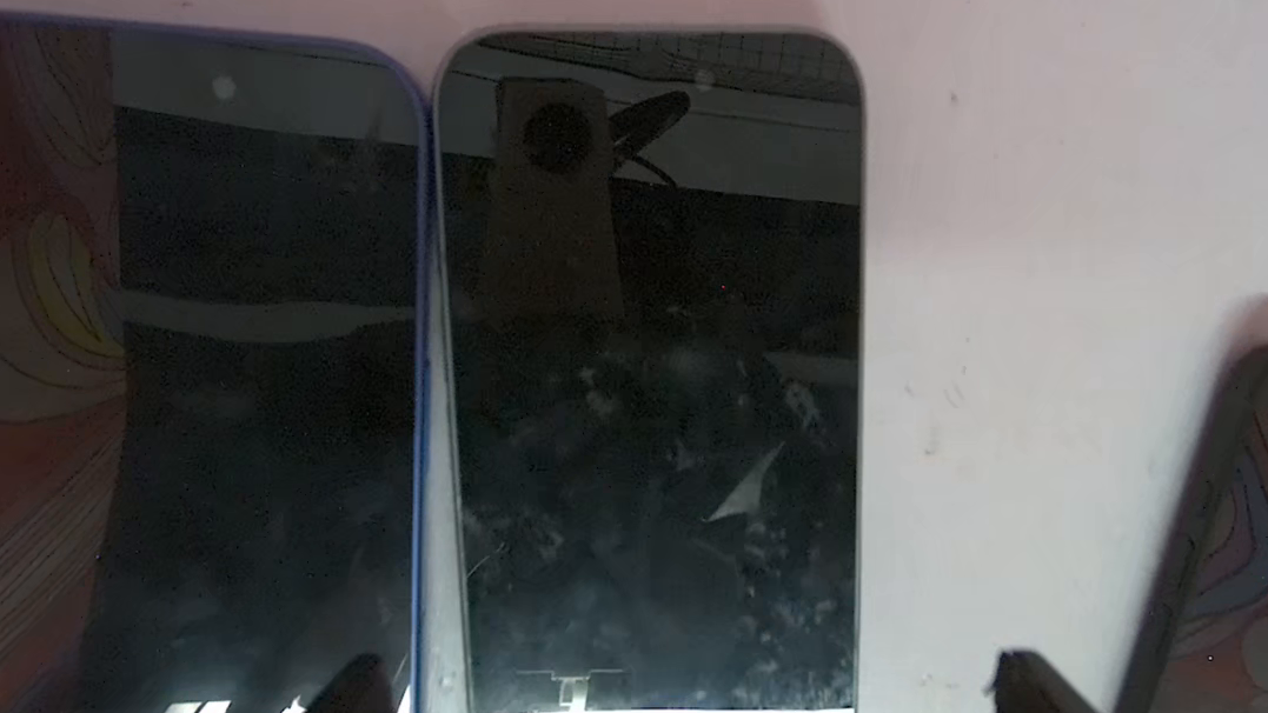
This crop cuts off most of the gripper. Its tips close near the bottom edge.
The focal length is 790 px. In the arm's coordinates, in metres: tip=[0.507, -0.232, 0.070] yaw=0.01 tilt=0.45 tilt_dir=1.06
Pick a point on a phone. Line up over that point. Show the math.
Phone: pixel (158, 191)
Where the gripper would land: (632, 537)
Offset right in the picture ≈ -0.071 m
Offset up in the picture ≈ 0.058 m
Picture right, in the arm's axes = (cos(yaw), sin(yaw)) = (cos(0.01), sin(0.01)) = (1.000, 0.010)
Picture up, in the arm's axes = (-sin(yaw), cos(yaw)) = (-0.010, 1.000)
Move = offset right · picture right + offset up · picture up = -0.071 · (1.000, 0.010) + 0.058 · (-0.010, 1.000) = (-0.072, 0.057) m
Goal = tip + move = (0.507, -0.232) + (-0.072, 0.057) = (0.435, -0.175) m
Distance to move = √((-0.072)² + 0.057²) = 0.092 m
Lined up to begin with (within 0.02 m)? 0.092 ≥ 0.02, so no
